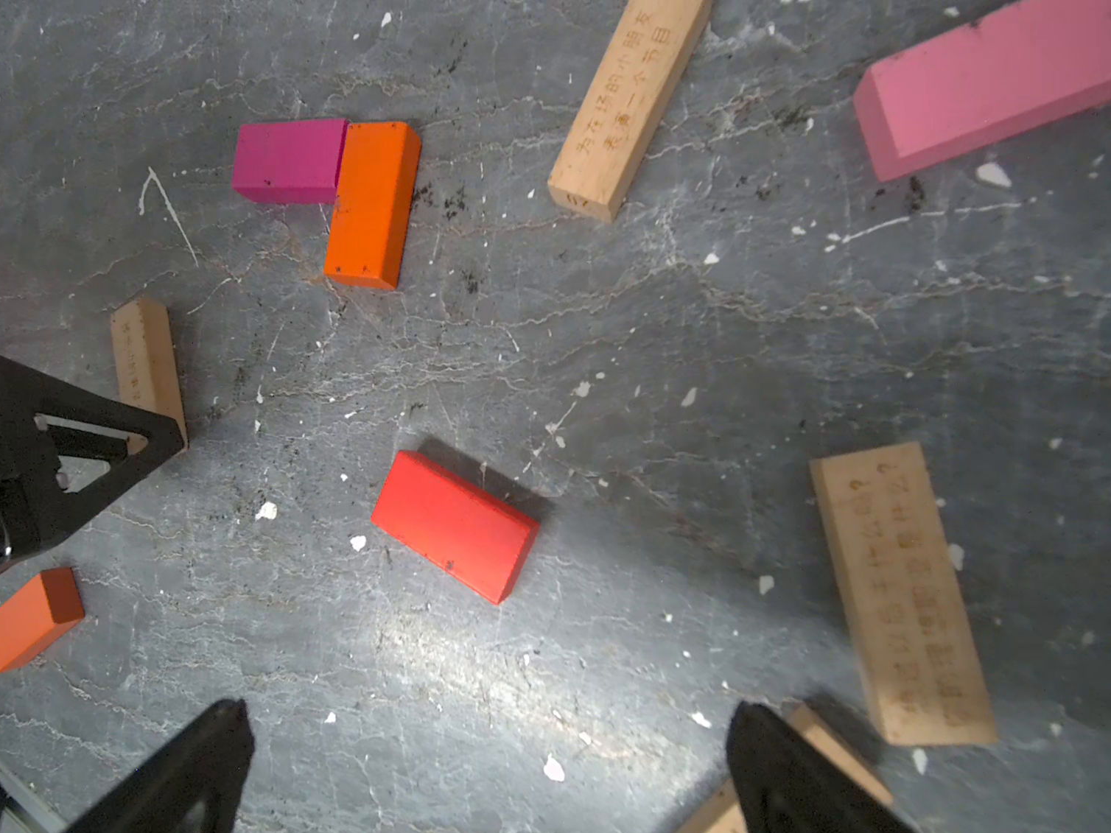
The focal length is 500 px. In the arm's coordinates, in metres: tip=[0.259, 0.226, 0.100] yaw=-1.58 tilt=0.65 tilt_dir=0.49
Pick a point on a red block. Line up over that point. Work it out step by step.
Red block: at (437, 513)
Going straight down, the gripper lands at: (585, 616)
Error right in the image ≈ -0.052 m
Error up in the image ≈ 0.035 m
Image right, in the arm's axes = (cos(yaw), sin(yaw)) = (cos(-1.58), sin(-1.58)) = (-0.009, -1.000)
Image up, in the arm's axes = (-sin(yaw), cos(yaw)) = (1.000, -0.009)
Move = error right × image right + error up × image up = -0.052 × (-0.009, -1.000) + 0.035 × (1.000, -0.009) = (0.035, 0.052) m
Target = tip + move = (0.259, 0.226) + (0.035, 0.052) = (0.294, 0.278) m
Length of the move = √(0.035² + 0.052²) = 0.063 m
Lined up to begin with (within 0.02 m)? 0.063 ≥ 0.02, so no
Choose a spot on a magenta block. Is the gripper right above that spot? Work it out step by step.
Magenta block: at (289, 155)
Going straight down, the gripper lands at: (585, 616)
Error right in the image ≈ -0.125 m
Error up in the image ≈ 0.180 m
Image right, in the arm's axes = (cos(yaw), sin(yaw)) = (cos(-1.58), sin(-1.58)) = (-0.009, -1.000)
Image up, in the arm's axes = (-sin(yaw), cos(yaw)) = (1.000, -0.009)
Move = error right × image right + error up × image up = -0.125 × (-0.009, -1.000) + 0.180 × (1.000, -0.009) = (0.181, 0.123) m
Target = tip + move = (0.259, 0.226) + (0.181, 0.123) = (0.440, 0.349) m
Length of the move = √(0.181² + 0.123²) = 0.219 m
Lined up (within 0.02 m)? 0.219 ≥ 0.02, so no
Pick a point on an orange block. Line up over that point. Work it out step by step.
Orange block: at (373, 185)
Going straight down, the gripper lands at: (585, 616)
Error right in the image ≈ -0.081 m
Error up in the image ≈ 0.158 m
Image right, in the arm's axes = (cos(yaw), sin(yaw)) = (cos(-1.58), sin(-1.58)) = (-0.009, -1.000)
Image up, in the arm's axes = (-sin(yaw), cos(yaw)) = (1.000, -0.009)
Move = error right × image right + error up × image up = -0.081 × (-0.009, -1.000) + 0.158 × (1.000, -0.009) = (0.159, 0.080) m
Target = tip + move = (0.259, 0.226) + (0.159, 0.080) = (0.418, 0.306) m
Length of the move = √(0.159² + 0.080²) = 0.178 m
Lined up to begin with (within 0.02 m)? 0.178 ≥ 0.02, so no
